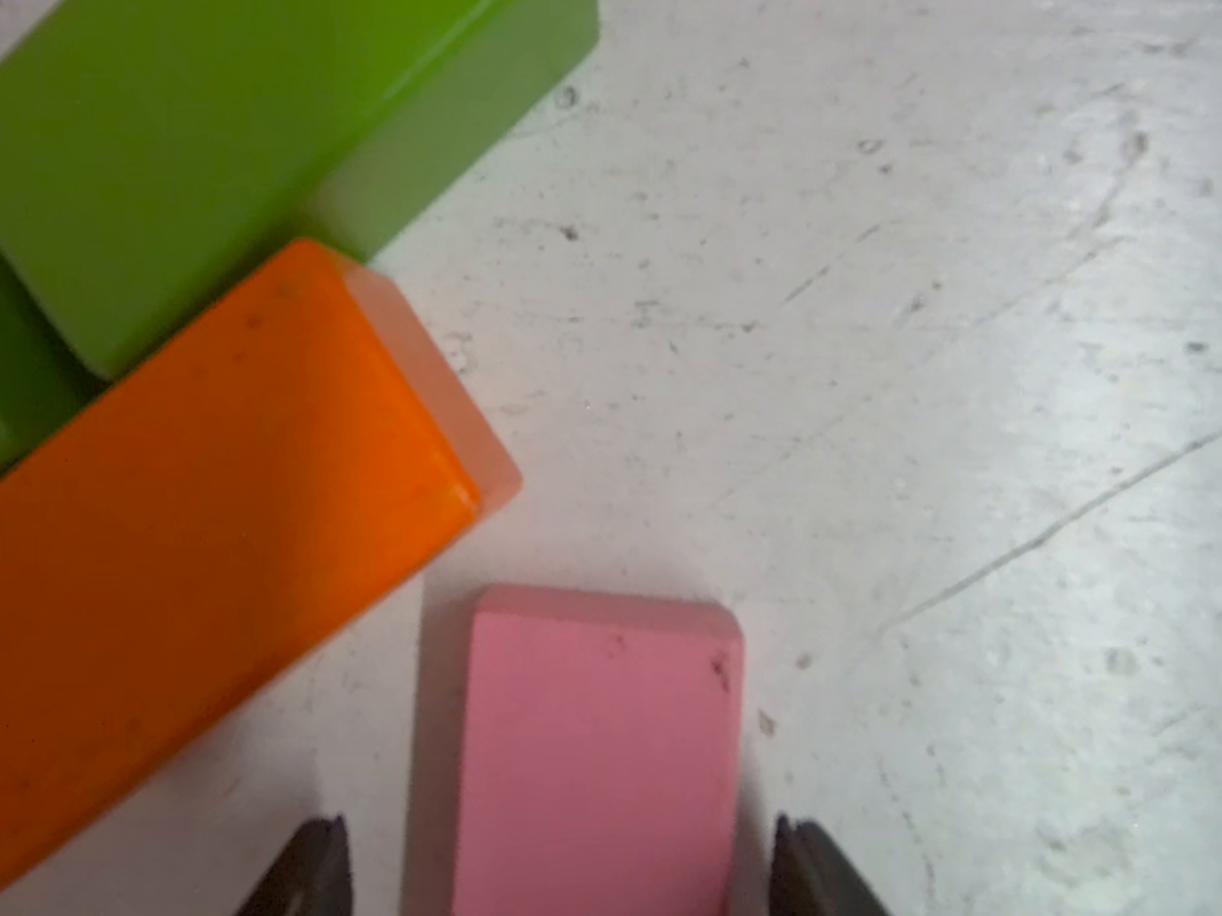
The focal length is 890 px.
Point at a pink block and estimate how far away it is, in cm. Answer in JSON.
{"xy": [595, 730], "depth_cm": 9.1}
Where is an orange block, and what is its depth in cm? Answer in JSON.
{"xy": [155, 551], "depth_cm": 8.1}
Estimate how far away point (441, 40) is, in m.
0.08
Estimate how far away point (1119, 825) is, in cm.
9.9
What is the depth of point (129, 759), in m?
0.08
